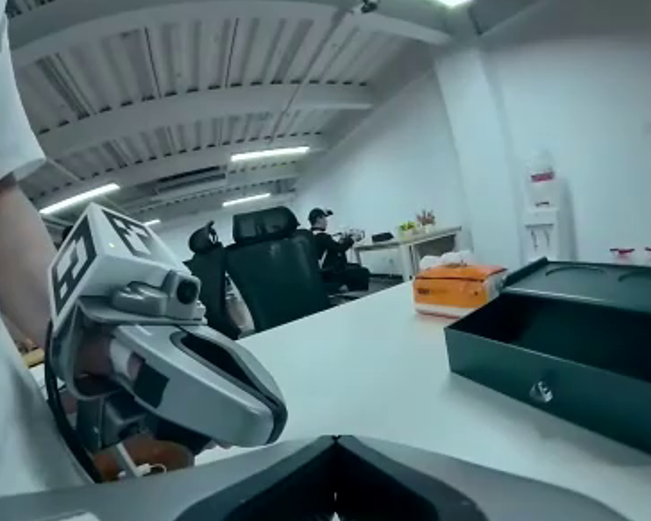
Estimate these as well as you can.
* **tissue pack (x, y):** (460, 285)
